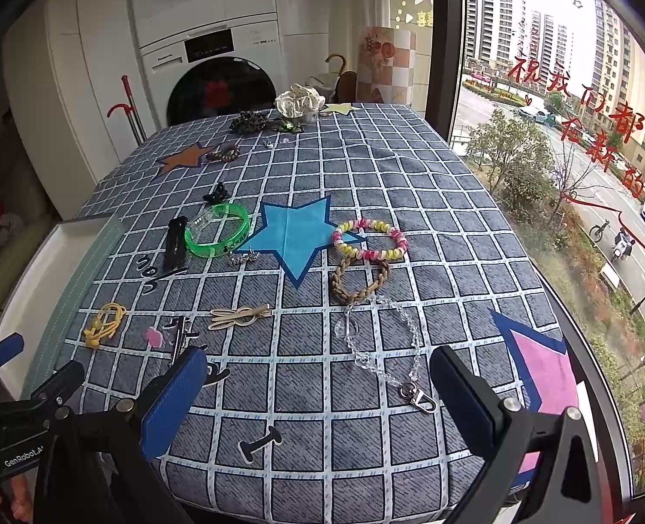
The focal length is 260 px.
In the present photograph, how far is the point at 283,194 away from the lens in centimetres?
32.2

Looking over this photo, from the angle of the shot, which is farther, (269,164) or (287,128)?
(287,128)

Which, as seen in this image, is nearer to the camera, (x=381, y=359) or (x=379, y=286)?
(x=381, y=359)

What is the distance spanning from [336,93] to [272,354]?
97.4 cm

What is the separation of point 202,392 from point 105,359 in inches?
4.73

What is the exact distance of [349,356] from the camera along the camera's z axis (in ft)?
0.597

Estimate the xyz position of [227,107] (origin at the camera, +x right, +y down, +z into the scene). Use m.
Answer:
(-0.405, -0.670, 0.945)

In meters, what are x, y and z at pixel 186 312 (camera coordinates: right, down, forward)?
(-0.123, 0.045, 0.213)

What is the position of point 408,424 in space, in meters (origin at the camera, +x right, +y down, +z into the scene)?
(0.060, 0.110, 0.148)

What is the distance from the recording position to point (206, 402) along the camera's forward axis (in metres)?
0.160

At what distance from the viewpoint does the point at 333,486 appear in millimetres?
122

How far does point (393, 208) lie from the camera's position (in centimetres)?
29.6

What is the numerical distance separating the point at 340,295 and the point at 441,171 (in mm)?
279

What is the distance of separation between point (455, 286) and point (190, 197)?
35.2cm

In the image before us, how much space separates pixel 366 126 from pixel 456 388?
51.4 centimetres

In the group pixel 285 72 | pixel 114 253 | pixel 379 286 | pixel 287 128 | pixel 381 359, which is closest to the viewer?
pixel 381 359

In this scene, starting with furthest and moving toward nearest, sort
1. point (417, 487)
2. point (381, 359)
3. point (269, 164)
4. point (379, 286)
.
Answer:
point (269, 164), point (379, 286), point (381, 359), point (417, 487)

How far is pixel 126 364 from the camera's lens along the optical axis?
0.573 feet

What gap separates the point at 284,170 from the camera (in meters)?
0.363

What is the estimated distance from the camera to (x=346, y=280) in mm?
232

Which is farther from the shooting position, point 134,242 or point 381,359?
point 134,242

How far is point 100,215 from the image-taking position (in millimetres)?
283

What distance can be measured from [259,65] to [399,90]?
0.623m
